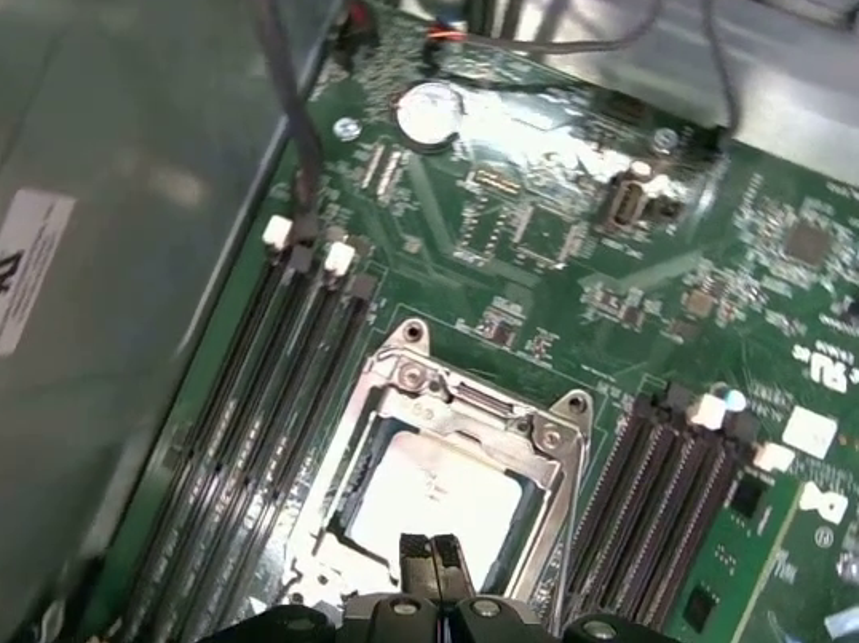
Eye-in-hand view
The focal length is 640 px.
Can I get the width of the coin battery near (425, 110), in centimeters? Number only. 2.1
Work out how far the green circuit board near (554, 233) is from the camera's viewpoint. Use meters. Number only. 0.200
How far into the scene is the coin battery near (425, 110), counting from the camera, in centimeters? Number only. 20.0
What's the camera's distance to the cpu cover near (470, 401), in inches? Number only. 7.7
